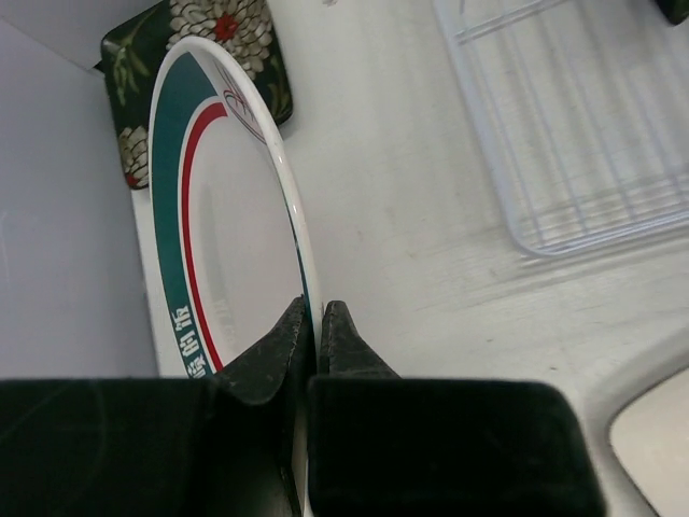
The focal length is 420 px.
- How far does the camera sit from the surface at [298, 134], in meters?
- Estimated at 0.397 m.
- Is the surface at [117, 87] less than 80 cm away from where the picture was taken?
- yep
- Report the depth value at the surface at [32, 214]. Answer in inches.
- That's 15.0 in.
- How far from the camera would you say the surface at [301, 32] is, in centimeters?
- Roughly 40.9 cm.
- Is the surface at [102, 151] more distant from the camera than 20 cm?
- yep
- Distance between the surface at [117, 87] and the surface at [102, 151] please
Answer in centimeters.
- The distance is about 7.9 cm.
